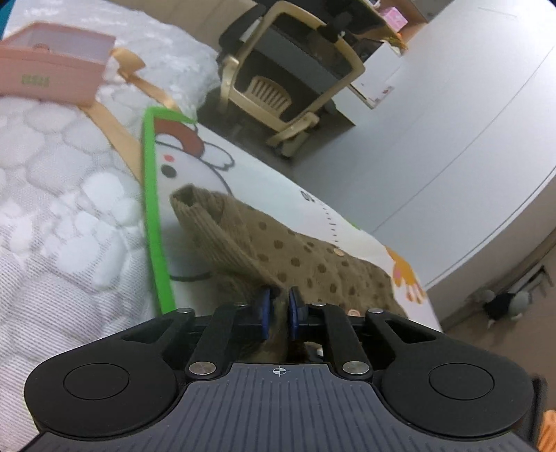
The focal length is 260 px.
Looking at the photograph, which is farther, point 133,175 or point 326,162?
point 326,162

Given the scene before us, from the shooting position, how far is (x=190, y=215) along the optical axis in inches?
6.10

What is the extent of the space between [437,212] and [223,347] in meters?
1.056

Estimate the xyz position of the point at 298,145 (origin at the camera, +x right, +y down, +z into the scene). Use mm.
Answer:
(159, -659, 1964)

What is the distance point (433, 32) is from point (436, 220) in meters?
1.398

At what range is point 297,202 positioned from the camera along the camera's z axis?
0.385 meters

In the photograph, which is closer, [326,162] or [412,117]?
[412,117]

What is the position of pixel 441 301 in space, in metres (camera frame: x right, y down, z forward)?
(0.708, 0.315, 0.936)

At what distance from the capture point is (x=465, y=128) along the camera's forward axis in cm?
85.8

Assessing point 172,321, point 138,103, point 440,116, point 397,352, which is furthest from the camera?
point 440,116

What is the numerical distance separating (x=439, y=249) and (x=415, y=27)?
168.3 cm

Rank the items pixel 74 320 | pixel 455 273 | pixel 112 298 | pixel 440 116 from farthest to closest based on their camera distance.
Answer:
pixel 440 116 → pixel 455 273 → pixel 112 298 → pixel 74 320

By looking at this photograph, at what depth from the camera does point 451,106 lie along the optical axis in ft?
3.103

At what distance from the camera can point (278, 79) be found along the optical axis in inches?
38.03

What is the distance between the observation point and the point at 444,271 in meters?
0.794

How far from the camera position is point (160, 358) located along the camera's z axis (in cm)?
6.1

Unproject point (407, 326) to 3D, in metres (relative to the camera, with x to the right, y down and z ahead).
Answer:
(0.042, 0.032, 0.074)

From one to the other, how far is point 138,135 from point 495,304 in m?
1.451

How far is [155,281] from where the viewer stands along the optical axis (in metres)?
0.179

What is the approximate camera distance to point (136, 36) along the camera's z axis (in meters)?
0.532

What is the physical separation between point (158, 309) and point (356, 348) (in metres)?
0.162

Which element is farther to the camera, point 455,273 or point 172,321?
point 455,273

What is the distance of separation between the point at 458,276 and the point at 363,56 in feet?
4.776
